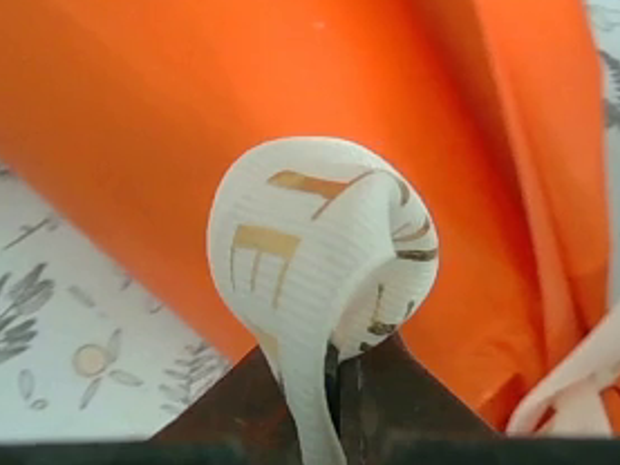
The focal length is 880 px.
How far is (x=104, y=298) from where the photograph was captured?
10.36 inches

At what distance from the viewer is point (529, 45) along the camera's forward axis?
0.223m

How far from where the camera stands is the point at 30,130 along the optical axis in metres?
0.210

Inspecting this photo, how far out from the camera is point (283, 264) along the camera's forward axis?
0.331 feet

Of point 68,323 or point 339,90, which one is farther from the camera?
point 68,323

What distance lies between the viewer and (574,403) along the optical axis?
237 mm

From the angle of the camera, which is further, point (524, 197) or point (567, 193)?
point (567, 193)

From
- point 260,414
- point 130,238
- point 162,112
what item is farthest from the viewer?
point 130,238

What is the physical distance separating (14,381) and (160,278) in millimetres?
59

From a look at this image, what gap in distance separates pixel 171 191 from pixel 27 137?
3.8 centimetres

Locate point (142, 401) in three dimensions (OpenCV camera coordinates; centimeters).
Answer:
(-4.9, 5.0, 26.3)

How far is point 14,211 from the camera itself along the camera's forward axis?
258mm

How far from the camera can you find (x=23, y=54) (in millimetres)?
196

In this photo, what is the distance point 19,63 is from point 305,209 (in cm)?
12.3

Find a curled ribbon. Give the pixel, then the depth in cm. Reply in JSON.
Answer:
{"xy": [323, 244], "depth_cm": 9.9}

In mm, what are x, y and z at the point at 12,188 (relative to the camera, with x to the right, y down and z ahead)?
(-87, -13, 259)

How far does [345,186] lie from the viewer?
99mm

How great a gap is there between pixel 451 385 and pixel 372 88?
0.080 meters
